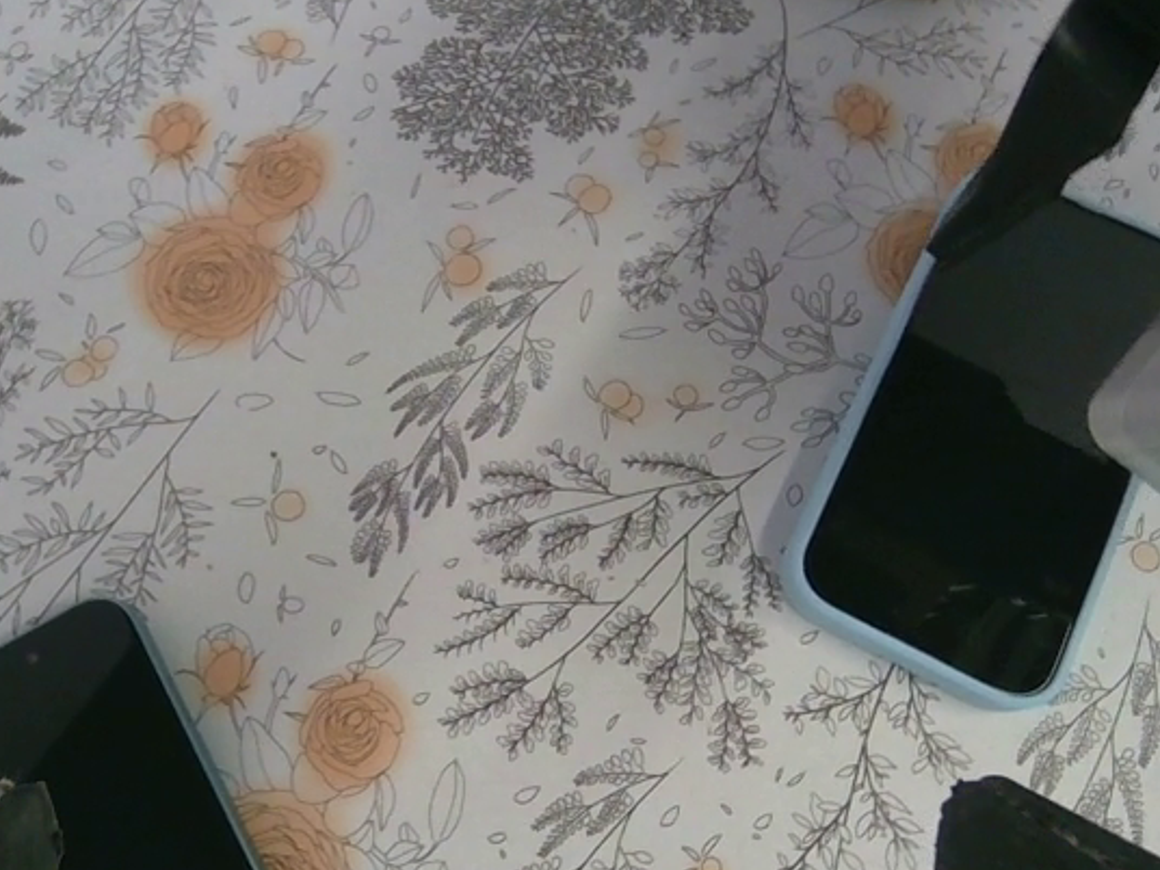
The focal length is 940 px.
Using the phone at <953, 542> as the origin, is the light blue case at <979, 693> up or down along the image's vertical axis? Down.
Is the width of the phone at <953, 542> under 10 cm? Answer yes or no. Yes.
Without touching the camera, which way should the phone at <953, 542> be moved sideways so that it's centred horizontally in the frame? Left.
